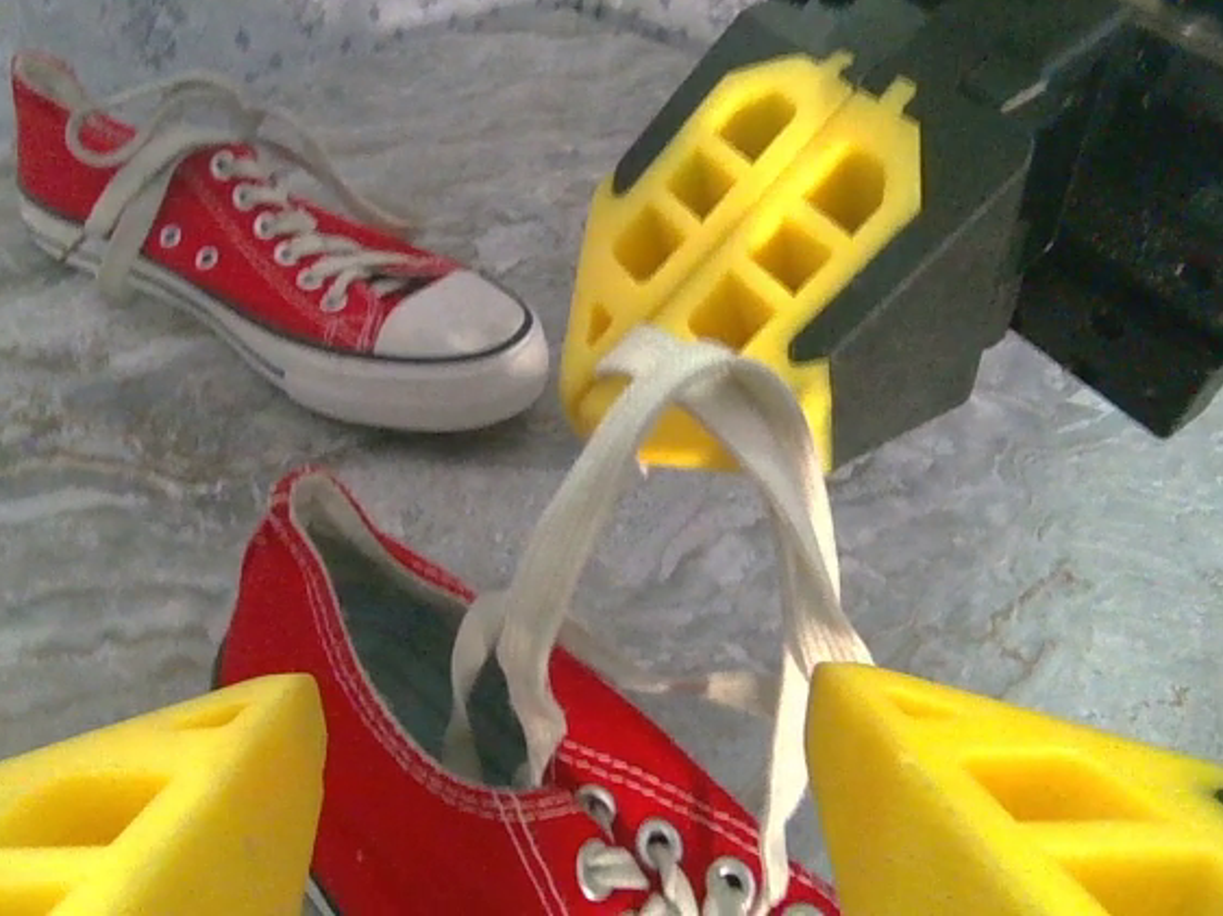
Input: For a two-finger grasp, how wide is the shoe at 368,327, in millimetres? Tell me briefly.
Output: Approximately 82 mm.
